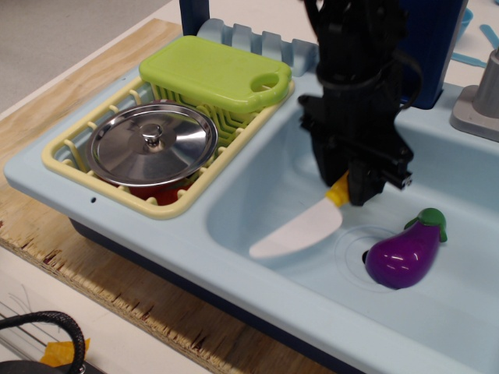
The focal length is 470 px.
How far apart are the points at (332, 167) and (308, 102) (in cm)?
5.4
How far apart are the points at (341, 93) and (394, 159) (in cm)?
5.3
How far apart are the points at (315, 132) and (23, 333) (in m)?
0.23
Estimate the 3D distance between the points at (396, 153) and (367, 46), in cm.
7.0
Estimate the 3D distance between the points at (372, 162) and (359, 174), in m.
0.01
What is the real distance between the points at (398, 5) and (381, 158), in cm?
10.0
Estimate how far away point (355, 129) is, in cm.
31.2
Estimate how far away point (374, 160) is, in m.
0.32
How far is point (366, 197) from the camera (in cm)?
35.8
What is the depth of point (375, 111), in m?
0.31
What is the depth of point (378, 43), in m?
0.27
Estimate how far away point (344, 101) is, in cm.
30.0
